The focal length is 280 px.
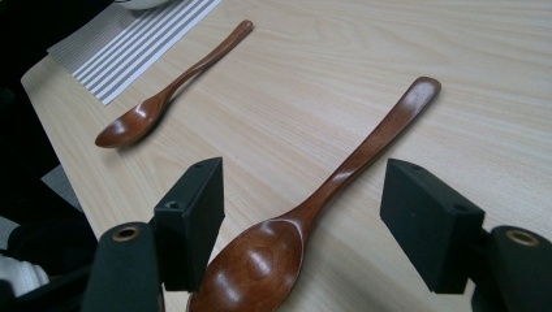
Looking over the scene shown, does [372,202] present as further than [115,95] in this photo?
No

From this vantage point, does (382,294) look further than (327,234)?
No

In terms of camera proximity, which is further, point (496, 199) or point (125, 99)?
point (125, 99)

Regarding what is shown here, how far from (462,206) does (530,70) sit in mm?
140

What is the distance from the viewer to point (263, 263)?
0.143 metres

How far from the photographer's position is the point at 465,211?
2.62 inches

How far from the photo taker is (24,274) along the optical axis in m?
0.256

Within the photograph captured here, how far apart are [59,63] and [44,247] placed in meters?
0.296

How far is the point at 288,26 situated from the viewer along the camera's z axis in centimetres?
26.5

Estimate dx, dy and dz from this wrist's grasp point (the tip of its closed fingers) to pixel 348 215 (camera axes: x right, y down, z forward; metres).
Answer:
(0.029, 0.024, 0.034)

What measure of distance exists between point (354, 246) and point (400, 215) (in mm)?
55

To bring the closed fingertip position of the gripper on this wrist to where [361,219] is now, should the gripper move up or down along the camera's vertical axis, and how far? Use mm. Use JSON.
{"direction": "down", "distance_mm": 26}

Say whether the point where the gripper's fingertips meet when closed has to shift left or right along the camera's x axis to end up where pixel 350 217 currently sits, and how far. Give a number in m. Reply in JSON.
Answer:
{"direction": "right", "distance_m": 0.030}

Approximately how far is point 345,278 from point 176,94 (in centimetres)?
22.2

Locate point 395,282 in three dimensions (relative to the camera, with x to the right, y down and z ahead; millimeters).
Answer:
(52, 56, 123)

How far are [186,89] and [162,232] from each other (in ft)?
0.733

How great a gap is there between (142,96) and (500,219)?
0.992 feet

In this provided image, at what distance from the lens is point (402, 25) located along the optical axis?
209 mm

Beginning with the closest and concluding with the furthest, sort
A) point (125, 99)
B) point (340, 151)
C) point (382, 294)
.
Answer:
point (382, 294) < point (340, 151) < point (125, 99)

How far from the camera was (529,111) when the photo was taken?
0.466 ft

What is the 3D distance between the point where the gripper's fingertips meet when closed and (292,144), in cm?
7.5

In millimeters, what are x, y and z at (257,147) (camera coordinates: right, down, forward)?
(-13, -6, 196)

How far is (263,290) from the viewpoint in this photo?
0.135 metres

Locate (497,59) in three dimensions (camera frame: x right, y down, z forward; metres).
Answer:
(0.130, -0.057, 0.165)

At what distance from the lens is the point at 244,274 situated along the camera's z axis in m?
0.142

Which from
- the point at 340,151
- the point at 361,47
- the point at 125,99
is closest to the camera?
the point at 340,151

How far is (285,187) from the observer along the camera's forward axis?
0.170 meters
